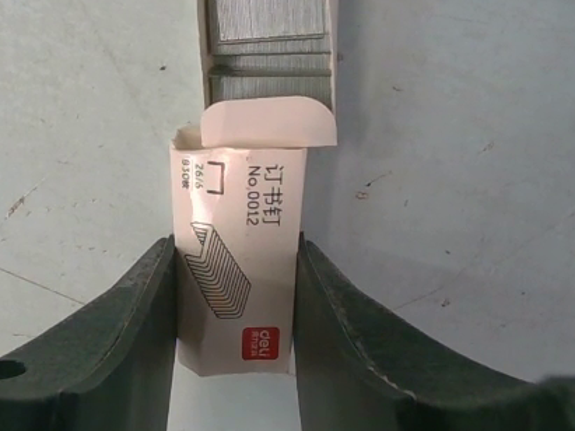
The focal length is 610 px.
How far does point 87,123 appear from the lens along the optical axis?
0.14 meters

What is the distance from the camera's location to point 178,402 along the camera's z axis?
0.17 m

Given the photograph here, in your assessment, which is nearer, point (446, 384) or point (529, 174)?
point (446, 384)

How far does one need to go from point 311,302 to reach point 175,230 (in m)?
0.04

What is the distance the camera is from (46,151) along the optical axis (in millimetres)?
143

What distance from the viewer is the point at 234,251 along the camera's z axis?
0.13 metres

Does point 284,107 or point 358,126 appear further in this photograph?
point 358,126

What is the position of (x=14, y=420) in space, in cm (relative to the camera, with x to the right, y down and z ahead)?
(-1.9, 1.5, 4.2)

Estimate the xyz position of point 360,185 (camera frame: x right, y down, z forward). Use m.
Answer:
(0.017, -0.008, 0.149)

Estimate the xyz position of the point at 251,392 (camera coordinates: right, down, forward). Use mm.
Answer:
(-10, 49, 170)

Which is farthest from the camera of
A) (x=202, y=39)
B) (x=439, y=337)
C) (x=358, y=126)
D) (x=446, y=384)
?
(x=439, y=337)

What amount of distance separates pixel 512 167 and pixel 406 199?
0.03 metres

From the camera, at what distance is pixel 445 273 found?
158mm

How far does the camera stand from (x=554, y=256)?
157 millimetres

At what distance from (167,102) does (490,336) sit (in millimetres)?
103

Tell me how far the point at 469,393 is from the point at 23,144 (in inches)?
4.67

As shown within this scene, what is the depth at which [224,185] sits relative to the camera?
0.12 metres

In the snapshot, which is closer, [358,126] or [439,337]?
[358,126]

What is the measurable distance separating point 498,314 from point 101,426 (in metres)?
0.12

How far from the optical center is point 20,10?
131mm

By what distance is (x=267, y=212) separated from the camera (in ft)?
0.42

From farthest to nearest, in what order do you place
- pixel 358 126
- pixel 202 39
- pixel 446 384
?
pixel 358 126
pixel 202 39
pixel 446 384
